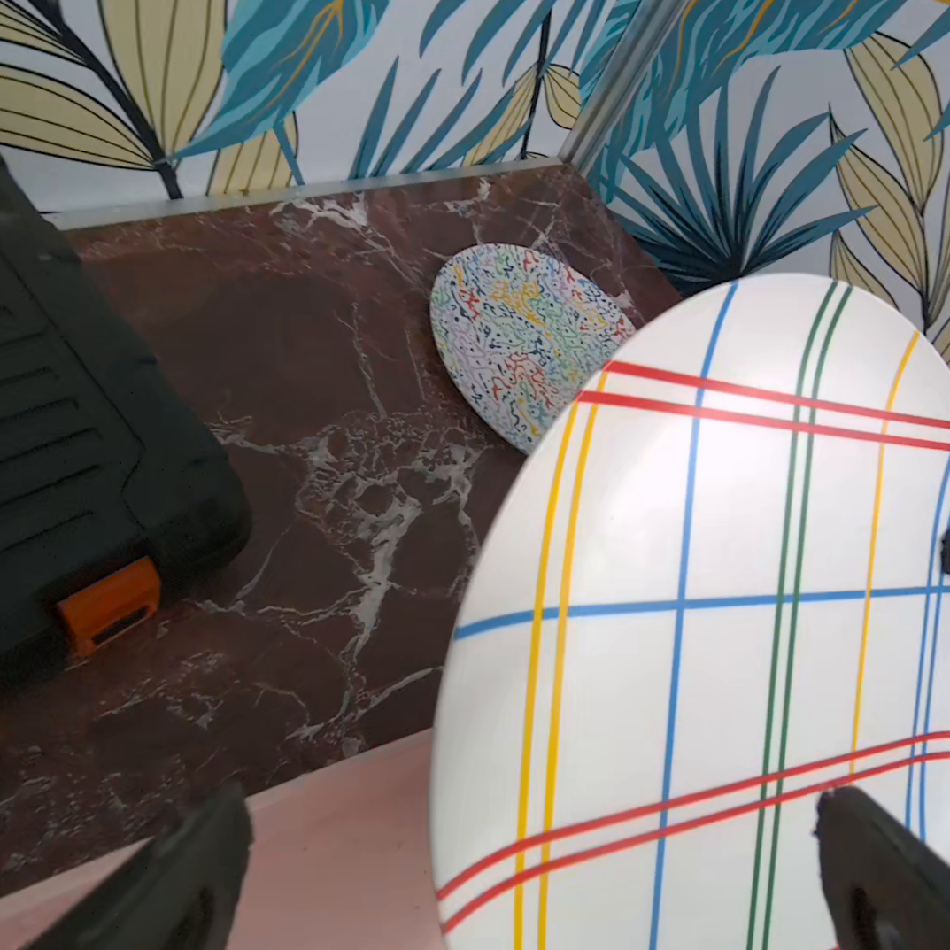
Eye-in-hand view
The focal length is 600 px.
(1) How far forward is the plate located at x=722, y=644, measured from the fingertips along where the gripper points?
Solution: 3.1 in
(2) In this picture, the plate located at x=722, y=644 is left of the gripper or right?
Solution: Right
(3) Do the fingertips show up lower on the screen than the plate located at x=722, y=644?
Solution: Yes
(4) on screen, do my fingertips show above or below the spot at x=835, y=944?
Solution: Above
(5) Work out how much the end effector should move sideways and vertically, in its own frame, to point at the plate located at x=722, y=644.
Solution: 2.3 in right, 1.5 in down
